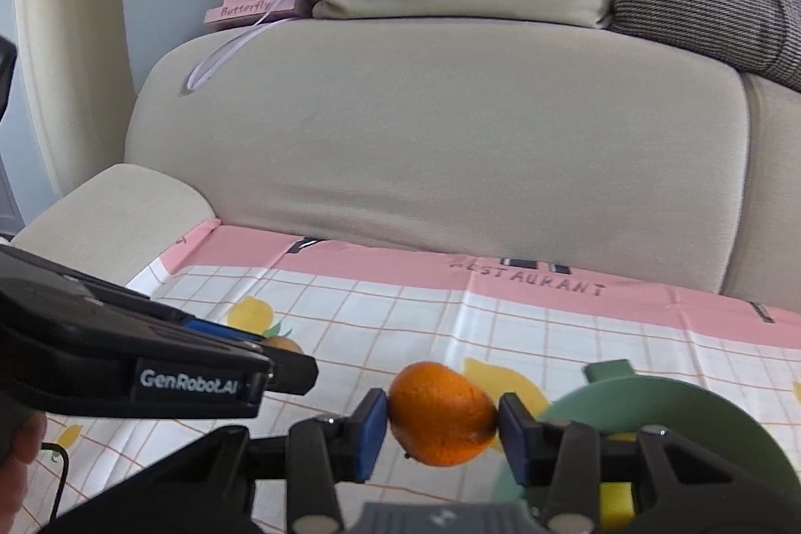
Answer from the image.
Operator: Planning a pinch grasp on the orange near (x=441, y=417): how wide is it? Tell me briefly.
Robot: roughly 3.8 cm
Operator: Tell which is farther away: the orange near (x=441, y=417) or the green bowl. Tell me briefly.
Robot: The green bowl is deeper.
